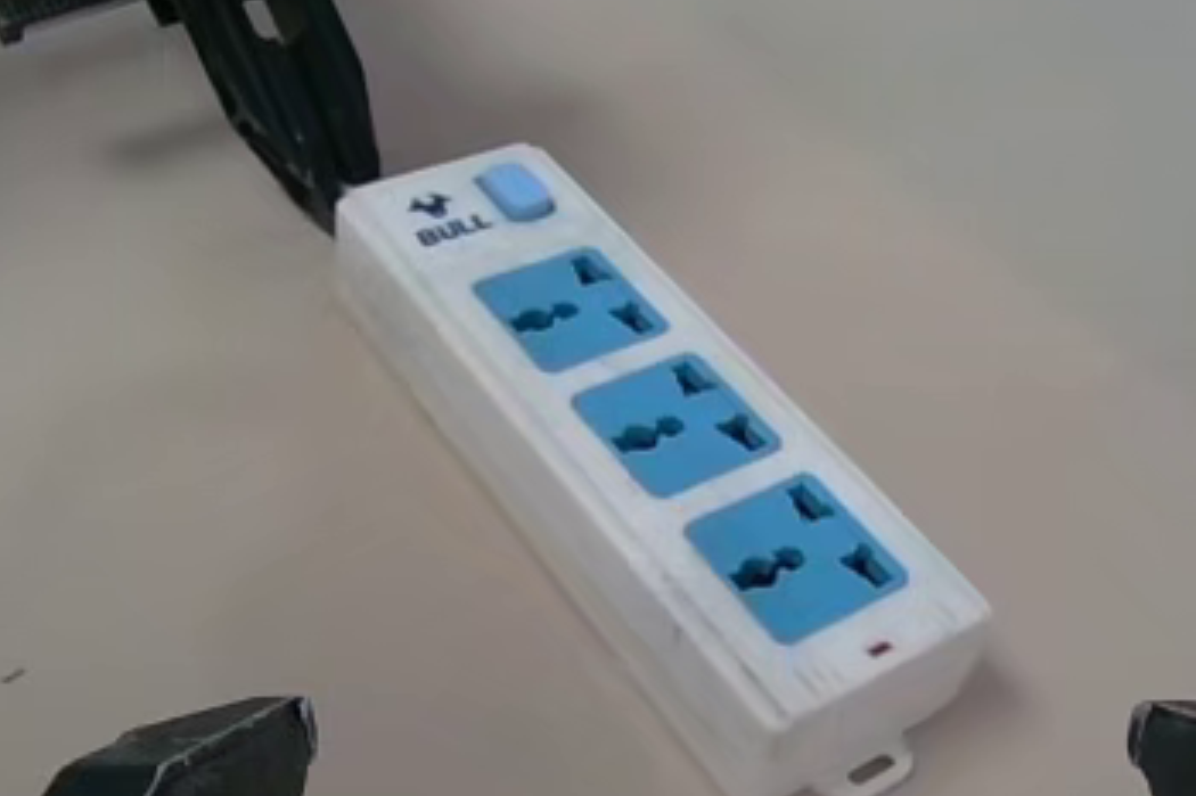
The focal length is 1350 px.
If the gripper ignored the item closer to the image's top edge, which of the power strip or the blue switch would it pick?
the power strip
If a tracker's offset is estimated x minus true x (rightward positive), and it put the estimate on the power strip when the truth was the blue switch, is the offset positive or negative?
positive
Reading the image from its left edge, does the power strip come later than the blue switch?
yes
